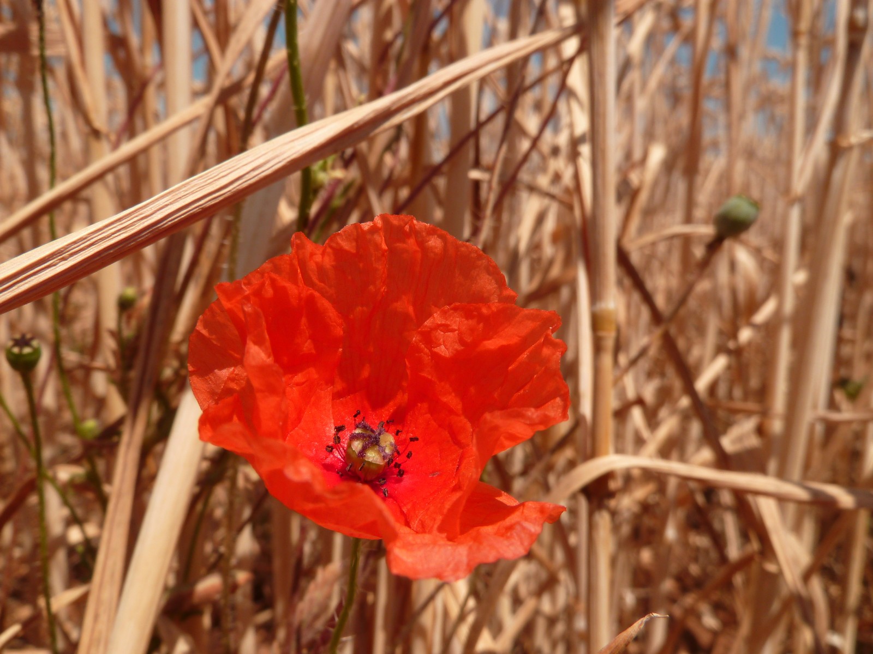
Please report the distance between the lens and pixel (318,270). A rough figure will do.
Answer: Pixel (318,270) lies at roughly 160 mm from the camera.
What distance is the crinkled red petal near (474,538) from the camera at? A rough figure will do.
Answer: The crinkled red petal near (474,538) appears at a camera distance of 141 mm.
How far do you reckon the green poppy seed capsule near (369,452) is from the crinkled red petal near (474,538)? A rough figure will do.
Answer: The 3D distance between the green poppy seed capsule near (369,452) and the crinkled red petal near (474,538) comes to 33 mm.
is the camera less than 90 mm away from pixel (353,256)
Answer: no
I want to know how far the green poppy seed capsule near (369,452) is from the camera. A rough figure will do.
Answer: Along the camera's viewing axis, the green poppy seed capsule near (369,452) is 169 mm out.
